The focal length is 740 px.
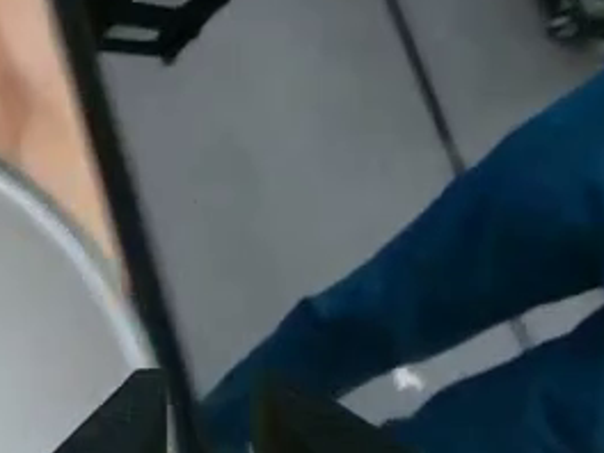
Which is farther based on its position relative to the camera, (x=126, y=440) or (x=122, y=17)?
(x=122, y=17)

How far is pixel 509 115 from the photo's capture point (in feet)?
8.963

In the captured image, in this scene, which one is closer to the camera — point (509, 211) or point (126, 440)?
point (126, 440)

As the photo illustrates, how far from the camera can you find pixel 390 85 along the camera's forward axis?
2324 mm

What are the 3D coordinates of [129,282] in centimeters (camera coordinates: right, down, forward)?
(-7.6, 2.5, 32.0)

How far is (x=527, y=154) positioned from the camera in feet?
2.270

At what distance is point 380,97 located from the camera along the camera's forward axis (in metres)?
2.264

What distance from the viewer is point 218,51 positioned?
6.147 ft

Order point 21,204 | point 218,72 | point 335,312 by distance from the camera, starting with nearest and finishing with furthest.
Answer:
point 21,204 < point 335,312 < point 218,72

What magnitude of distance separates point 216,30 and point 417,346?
1.296 metres

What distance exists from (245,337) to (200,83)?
63.1 centimetres

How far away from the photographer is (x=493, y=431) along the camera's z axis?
0.733 meters

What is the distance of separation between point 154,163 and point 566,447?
1094 mm

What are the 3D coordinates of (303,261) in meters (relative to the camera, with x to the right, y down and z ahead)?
(-0.005, 0.083, 1.752)

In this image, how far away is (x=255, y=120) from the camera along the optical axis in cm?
185.5

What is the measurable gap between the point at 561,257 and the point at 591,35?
290.6cm

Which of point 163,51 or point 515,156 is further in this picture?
point 515,156

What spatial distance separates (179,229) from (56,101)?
4.013 ft

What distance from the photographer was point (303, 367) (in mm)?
914

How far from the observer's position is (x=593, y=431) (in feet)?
2.193

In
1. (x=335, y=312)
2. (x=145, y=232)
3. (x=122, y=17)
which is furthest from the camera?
(x=335, y=312)

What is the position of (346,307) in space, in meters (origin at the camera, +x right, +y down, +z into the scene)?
(0.046, 0.091, 0.853)

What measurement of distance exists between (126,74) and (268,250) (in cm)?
50.1
